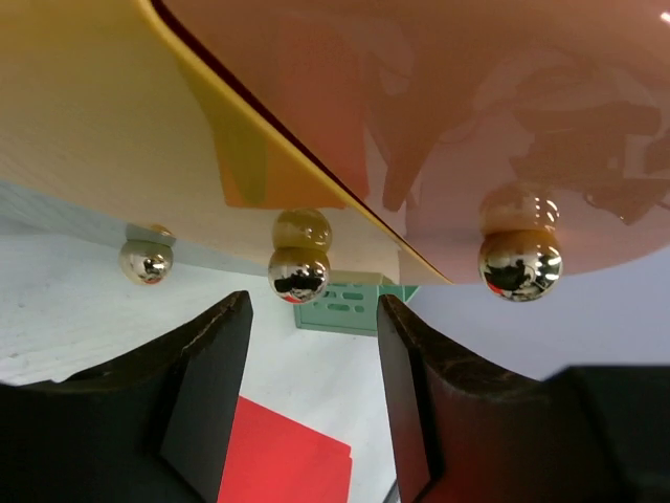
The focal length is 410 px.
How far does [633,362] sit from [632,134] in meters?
0.751

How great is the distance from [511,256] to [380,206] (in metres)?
0.042

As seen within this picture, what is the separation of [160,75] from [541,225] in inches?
3.79

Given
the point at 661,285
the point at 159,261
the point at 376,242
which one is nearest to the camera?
the point at 376,242

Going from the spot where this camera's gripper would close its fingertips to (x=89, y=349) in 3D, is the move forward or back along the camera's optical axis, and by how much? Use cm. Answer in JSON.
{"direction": "forward", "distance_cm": 7.2}

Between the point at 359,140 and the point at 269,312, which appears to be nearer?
the point at 359,140

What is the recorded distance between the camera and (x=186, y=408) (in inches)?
3.31

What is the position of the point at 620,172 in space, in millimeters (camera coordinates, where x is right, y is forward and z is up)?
(55, 77, 16)

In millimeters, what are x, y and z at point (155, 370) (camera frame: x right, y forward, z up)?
(-32, 77, -22)

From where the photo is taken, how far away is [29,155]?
9.0 centimetres

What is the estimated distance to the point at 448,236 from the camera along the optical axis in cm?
12.3

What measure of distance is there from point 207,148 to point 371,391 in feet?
1.929

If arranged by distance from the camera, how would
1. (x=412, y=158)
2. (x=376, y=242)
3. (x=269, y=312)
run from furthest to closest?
(x=269, y=312)
(x=376, y=242)
(x=412, y=158)

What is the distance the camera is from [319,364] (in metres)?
0.467

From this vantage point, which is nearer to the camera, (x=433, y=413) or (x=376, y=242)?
(x=433, y=413)

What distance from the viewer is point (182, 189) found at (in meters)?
0.100

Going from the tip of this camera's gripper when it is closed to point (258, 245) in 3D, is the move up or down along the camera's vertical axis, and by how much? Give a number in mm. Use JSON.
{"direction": "up", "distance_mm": 20}

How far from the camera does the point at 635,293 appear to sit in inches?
25.16

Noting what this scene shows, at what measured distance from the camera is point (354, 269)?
7.28 inches

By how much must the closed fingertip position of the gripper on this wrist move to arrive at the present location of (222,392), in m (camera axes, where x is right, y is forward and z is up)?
(-0.023, -0.039, -0.020)

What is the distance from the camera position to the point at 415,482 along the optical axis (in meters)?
0.085

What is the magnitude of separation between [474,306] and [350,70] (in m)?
0.741

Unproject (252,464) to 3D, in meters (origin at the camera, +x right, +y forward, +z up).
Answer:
(-0.063, 0.347, -0.177)

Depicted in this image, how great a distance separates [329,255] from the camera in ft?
0.511

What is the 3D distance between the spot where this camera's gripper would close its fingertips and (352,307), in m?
0.241

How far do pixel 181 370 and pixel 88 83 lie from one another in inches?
2.07

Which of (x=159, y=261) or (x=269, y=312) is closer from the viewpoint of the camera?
(x=159, y=261)
